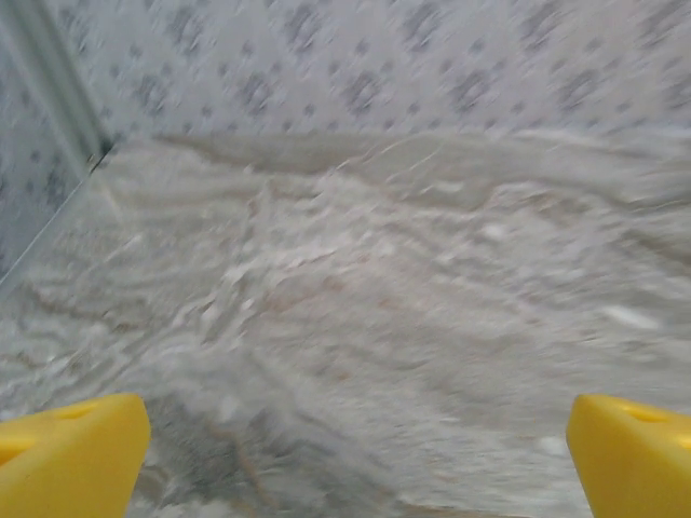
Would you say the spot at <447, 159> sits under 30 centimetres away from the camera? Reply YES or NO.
NO
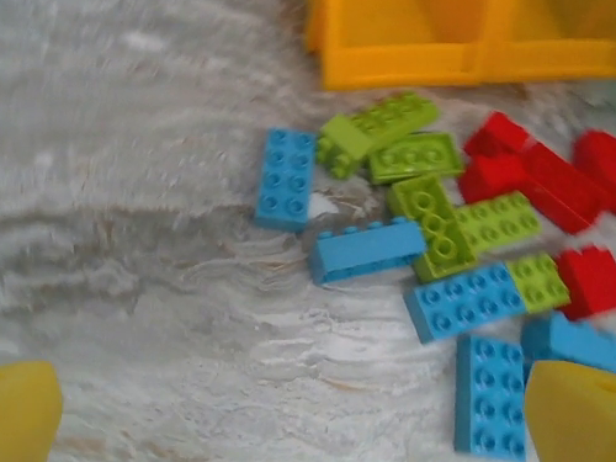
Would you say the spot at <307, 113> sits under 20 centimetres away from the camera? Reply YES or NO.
NO
